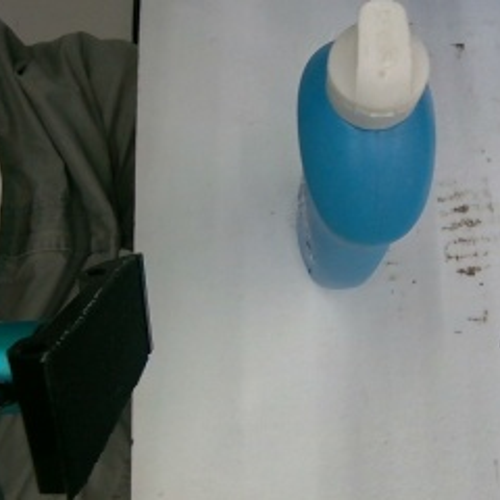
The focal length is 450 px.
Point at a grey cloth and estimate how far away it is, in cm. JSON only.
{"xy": [51, 92], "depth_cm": 36.7}
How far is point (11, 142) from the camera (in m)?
0.37
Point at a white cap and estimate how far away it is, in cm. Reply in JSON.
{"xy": [378, 59], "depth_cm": 14.2}
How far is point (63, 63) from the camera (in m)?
0.39
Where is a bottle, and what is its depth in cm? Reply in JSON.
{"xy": [365, 121], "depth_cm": 15.4}
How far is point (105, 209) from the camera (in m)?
0.38
